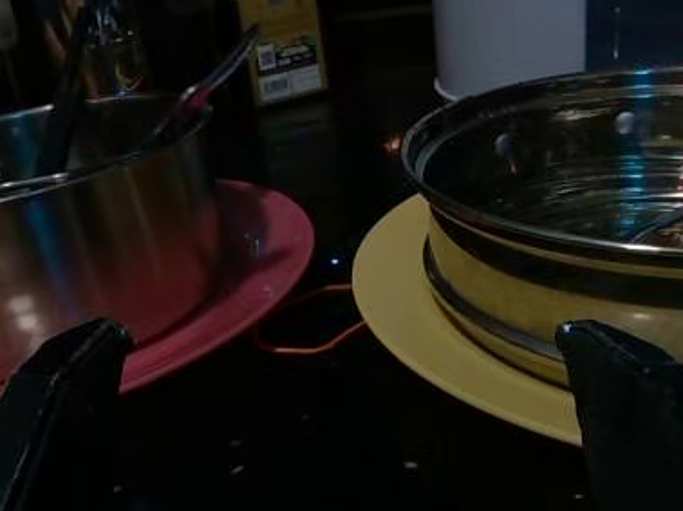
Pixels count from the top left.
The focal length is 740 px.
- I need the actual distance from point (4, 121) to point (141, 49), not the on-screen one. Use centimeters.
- About 20.5 centimetres, straight-line.
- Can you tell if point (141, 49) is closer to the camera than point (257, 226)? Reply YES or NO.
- NO
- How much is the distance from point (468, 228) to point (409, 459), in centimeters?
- That's roughly 6.7 centimetres.
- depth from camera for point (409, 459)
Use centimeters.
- It's roughly 20.8 centimetres from the lens.
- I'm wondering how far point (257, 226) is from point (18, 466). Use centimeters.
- Close to 26.4 centimetres.
